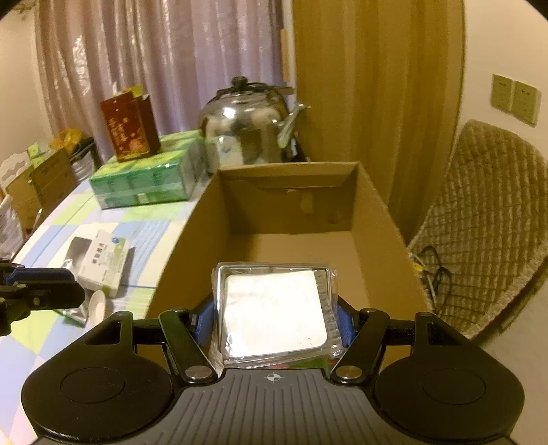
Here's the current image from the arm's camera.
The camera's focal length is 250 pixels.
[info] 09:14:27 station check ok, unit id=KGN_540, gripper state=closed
Input: What depth would a depth sensor at the camera report for the surface at column 311, row 218? Use mm. Roughly is fine.
Output: 408
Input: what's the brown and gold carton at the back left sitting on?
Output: it's on top of the green pack.
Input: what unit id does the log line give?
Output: the unit id is KGN_540.
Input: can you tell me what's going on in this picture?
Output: a black gripper is holding a clear container with an orange-red rim and a white top in front of an open brown box, on a table with a kettle and assorted packs, with curtains and a textured chair cover behind.
Input: Which is more close to camera, the surface at column 291, row 270 or the surface at column 354, row 56?
Output: surface at column 291, row 270
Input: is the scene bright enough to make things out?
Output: yes, it's well lit and most things are easy to make out.
Input: Can you tell me which is farther away, the quilted chair cover at column 486, row 218 or the surface at column 215, row 189?
Output: quilted chair cover at column 486, row 218
